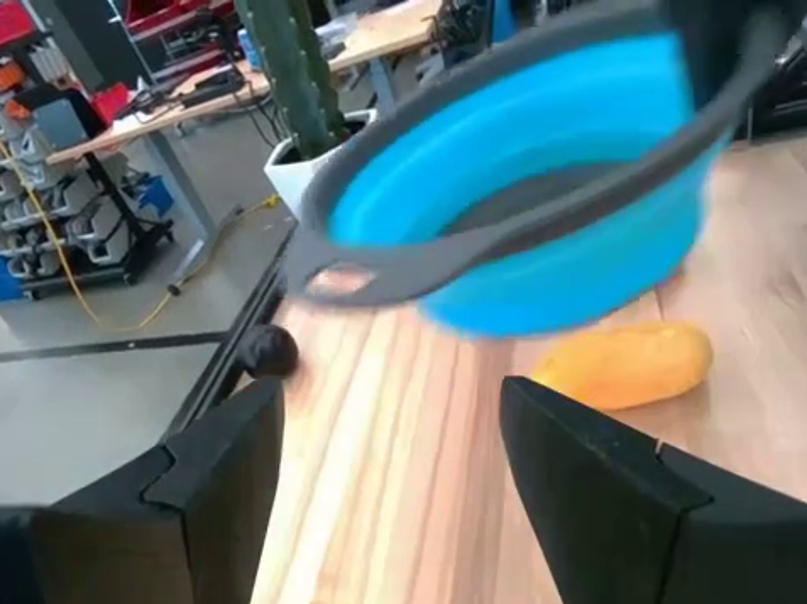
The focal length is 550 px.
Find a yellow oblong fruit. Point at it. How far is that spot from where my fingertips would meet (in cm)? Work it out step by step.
Where the fingertips would meet: pixel (397, 405), depth ≈ 11.0 cm
Yellow oblong fruit: pixel (625, 366), depth ≈ 35.5 cm
Ahead = object depth - fingertip depth = 35.5 - 11.0 = 24.5 cm
Right of the fingertips ≈ 17.2 cm
Down from the fingertips ≈ 1.8 cm
Straight-line distance = √(ahead² + right² + down²) = √(24.5² + 17.2² + 1.8²) = 30.0 cm
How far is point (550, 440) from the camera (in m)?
0.085
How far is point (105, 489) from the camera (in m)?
0.063
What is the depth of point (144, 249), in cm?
311.9
